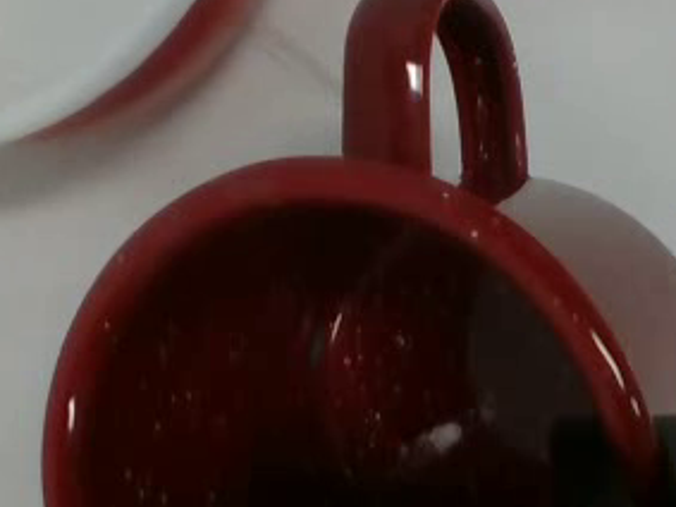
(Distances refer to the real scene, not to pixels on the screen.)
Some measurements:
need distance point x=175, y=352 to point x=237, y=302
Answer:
14 millimetres.
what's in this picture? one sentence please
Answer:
a close-up looking down into a shiny red mug on a white surface, with part of a white and red round object in the top left corner.
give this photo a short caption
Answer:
glossy red mug from above
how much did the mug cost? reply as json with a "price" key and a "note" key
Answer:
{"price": null, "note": "can't tell the price from a photo"}
